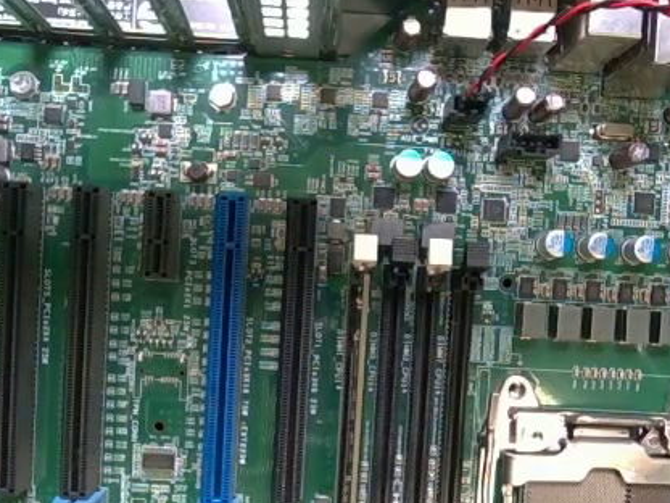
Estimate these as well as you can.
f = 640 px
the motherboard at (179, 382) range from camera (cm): 18.8
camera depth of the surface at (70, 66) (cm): 19.3
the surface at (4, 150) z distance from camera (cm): 18.8
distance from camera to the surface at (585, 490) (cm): 18.9
